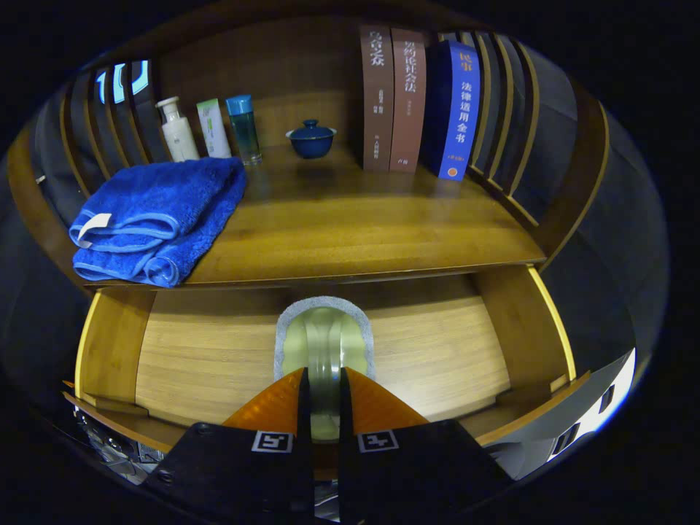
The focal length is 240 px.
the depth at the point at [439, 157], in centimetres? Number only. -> 28
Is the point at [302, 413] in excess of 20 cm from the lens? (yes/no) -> No
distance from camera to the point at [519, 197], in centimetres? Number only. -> 23
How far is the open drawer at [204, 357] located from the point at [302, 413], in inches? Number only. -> 9
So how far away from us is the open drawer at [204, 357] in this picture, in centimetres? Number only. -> 22
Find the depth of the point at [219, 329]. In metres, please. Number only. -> 0.25
